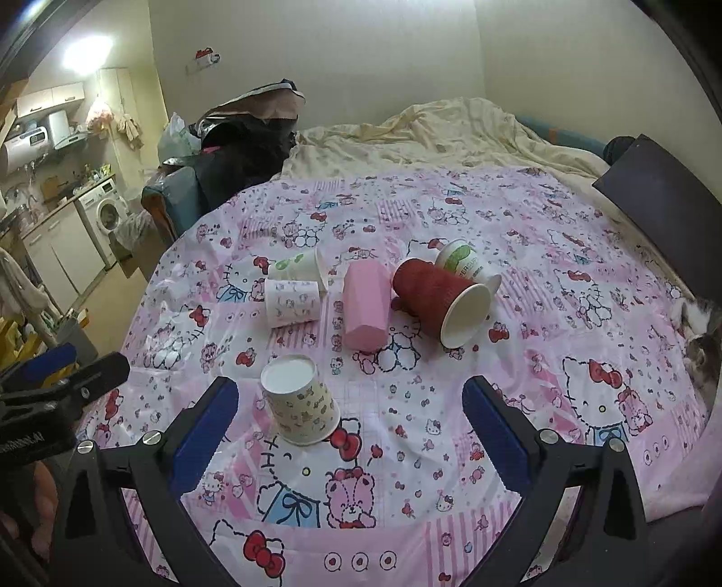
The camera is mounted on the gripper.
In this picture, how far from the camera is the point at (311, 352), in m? 0.35
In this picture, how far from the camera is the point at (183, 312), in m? 0.42
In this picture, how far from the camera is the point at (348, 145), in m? 1.24
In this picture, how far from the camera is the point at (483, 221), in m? 0.53
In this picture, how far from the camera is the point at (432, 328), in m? 0.32
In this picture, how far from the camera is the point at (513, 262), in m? 0.41
